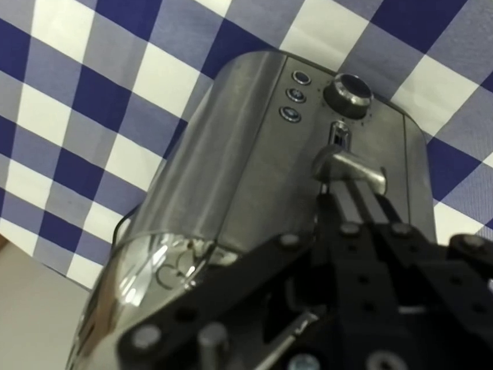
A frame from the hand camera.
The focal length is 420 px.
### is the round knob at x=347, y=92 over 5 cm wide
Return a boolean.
false

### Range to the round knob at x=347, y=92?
0.232 m

